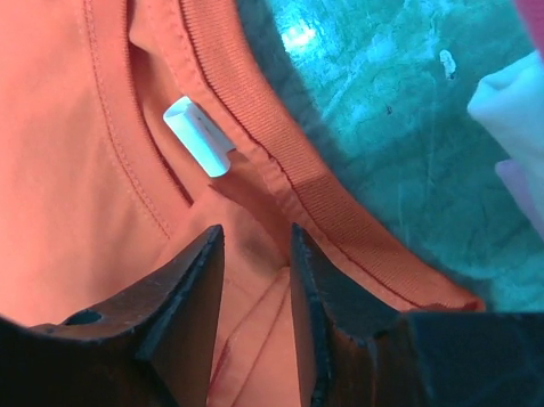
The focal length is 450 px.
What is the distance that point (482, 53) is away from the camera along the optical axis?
0.403 ft

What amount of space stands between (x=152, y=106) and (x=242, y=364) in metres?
0.111

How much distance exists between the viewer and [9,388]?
39 mm

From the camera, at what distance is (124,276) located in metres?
0.203

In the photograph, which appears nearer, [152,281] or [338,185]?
[152,281]

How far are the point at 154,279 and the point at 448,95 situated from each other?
0.097 m

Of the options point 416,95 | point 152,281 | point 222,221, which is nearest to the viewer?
point 152,281

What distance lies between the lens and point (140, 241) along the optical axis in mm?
192

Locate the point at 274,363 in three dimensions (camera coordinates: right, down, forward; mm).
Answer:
(1, 64, 183)

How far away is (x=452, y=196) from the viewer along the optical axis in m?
0.141

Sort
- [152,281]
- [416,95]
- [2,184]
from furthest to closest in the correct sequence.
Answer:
[2,184], [416,95], [152,281]

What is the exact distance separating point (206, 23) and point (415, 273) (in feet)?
0.345

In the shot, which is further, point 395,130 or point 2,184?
point 2,184

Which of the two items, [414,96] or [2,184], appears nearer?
[414,96]

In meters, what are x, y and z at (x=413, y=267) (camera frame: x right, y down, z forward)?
(0.048, 0.021, 0.152)

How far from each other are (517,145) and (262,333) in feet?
0.389

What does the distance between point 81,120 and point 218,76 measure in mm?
73

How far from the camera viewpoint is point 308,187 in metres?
0.150

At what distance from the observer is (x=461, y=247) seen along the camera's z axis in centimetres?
14.7

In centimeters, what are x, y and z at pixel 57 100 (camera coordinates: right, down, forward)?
(-8.7, -4.2, 17.9)

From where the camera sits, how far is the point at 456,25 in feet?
0.402

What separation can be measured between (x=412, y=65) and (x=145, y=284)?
9.6 centimetres

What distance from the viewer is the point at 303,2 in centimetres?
13.4
